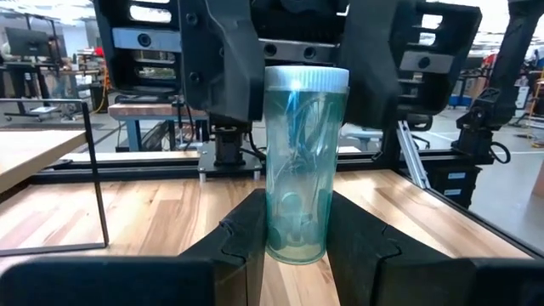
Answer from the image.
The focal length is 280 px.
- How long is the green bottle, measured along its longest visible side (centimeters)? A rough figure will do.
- The estimate for the length of the green bottle is 6 cm.
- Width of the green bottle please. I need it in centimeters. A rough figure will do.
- The breadth of the green bottle is about 2 cm.
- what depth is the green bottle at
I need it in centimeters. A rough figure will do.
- Measured from the camera, the green bottle is 9 cm away.
